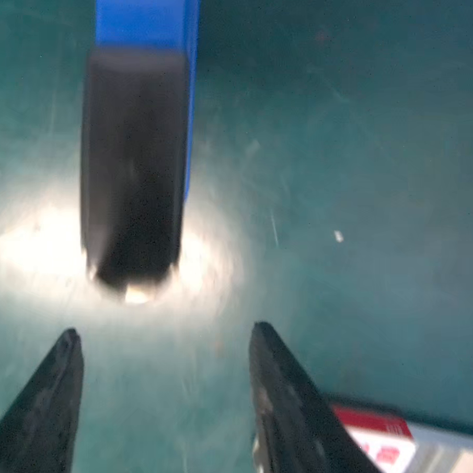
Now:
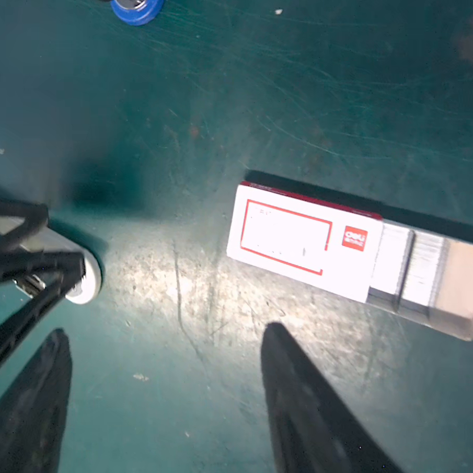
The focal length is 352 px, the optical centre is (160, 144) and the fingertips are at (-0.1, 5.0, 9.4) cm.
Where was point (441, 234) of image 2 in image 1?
[453, 439]
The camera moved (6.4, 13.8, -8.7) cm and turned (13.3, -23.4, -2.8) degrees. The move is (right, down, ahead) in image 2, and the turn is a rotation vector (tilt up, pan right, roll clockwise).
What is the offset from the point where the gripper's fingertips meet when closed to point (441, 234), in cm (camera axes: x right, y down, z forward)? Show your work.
Match in image 1: (453, 439)
Lens distortion: small
Corrected for the turn = (453, 439) rotated by (-13.3, 23.4, 2.8) degrees = (1152, 1114)
Parallax in y = 1114 - 234 = 880 px
Pixels from centre = 1114 - 144 = 970 px
Depth = (focal length · move down - pixels from centre · move ahead) / parallax = (352 · 13.8 - 970 · (-8.7)) / 880 = (4857.6 - (-8439)) / 880 = 13296.6 / 880 = 15.1 cm
Right of the camera ≈ 12.1 cm
Down from the camera ≈ 3.7 cm
From the fingertips = (right, down, depth) - fingertips = (12.1, 3.7, 15.1) - (-0.1, 5.0, 9.4) = (12.2, -1.3, 5.7) cm
Would closing now pinch that exact spot? no
